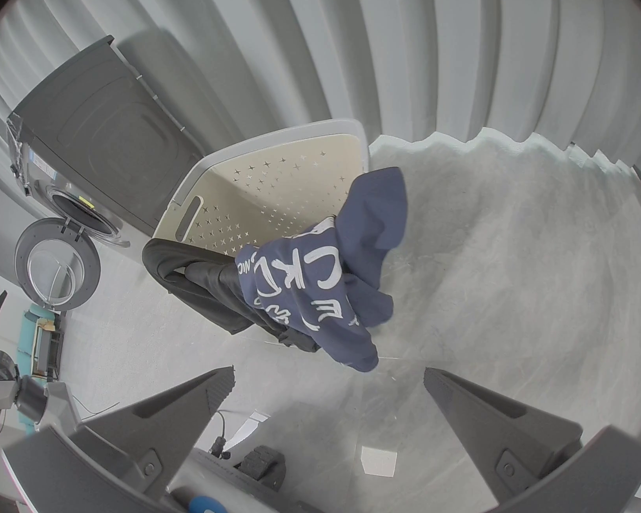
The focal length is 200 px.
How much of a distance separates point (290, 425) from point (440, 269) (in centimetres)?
57.5

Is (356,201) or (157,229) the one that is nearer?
(356,201)

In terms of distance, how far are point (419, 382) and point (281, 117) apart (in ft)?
3.157

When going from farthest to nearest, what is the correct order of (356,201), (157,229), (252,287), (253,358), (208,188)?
(253,358) > (208,188) > (157,229) > (252,287) > (356,201)

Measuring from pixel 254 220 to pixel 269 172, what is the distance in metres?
0.177

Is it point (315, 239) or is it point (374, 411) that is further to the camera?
point (374, 411)

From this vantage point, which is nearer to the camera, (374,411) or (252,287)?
(252,287)

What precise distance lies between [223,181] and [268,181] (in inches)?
4.47

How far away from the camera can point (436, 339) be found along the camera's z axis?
1.378 ft

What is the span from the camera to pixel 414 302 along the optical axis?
18.84 inches

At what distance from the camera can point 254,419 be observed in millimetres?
458

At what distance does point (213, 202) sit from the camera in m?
0.457

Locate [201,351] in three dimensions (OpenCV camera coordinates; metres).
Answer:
(-0.419, 0.327, 0.613)

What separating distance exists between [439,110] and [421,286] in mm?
622

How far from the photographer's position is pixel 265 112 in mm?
680

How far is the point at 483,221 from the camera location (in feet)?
1.674

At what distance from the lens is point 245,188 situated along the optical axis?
478 mm

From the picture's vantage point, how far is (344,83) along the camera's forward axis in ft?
1.688

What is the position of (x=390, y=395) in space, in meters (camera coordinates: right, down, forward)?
(0.162, 0.321, 0.396)

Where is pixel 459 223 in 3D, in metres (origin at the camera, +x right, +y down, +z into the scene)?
(0.415, -0.102, 0.533)

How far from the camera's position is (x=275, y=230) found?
616 mm

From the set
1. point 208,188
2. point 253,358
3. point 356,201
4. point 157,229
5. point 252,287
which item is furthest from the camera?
point 253,358

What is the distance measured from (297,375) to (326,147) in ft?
1.748
